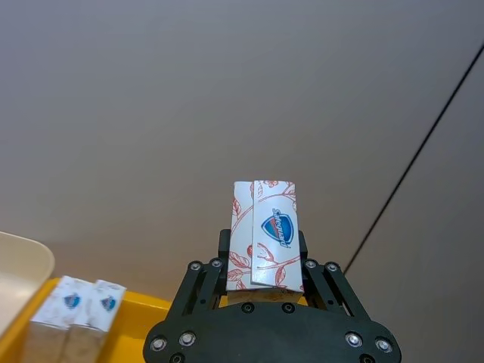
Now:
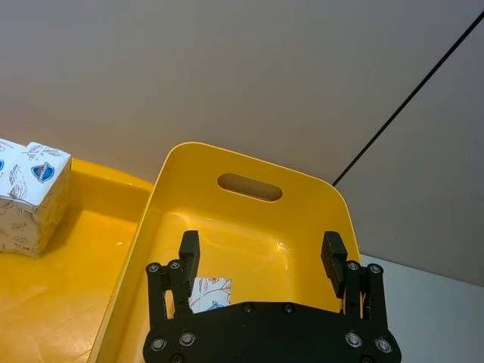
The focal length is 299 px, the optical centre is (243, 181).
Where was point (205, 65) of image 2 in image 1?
[226, 216]
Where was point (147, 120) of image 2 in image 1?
[181, 255]
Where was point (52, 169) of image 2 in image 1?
[115, 301]
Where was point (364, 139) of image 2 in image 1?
[345, 259]
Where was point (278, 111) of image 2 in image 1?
hidden
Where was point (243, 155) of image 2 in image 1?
hidden
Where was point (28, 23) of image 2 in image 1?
[108, 197]
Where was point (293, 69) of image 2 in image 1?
hidden
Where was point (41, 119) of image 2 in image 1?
[97, 259]
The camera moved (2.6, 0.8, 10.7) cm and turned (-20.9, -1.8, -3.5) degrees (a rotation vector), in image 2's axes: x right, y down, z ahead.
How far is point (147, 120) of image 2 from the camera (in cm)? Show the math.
In image 1: (181, 255)
Lens distortion: small
With the camera's turn undone = (181, 255) rotated by (20.9, 1.8, 3.5) degrees = (191, 141)
Disparity in x = 191 - 147 = 44 px
Pixels from centre = 191 - 243 = -52 px
Depth = (focal length * move right - pixels from centre * move ahead) / disparity = (299 * 2.6 - (-52) * 10.7) / 44 = (777.4 - (-556.4)) / 44 = 1333.8 / 44 = 30.3 cm
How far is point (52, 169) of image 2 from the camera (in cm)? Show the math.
In image 1: (115, 301)
Lens distortion: small
With the camera's turn undone = (115, 301) rotated by (20.9, 1.8, 3.5) degrees = (131, 178)
Disparity in x = 131 - 52 = 79 px
Pixels from centre = 131 - 243 = -112 px
Depth = (focal length * move right - pixels from centre * move ahead) / disparity = (299 * 2.6 - (-112) * 10.7) / 79 = (777.4 - (-1198.4)) / 79 = 1975.8 / 79 = 25.0 cm
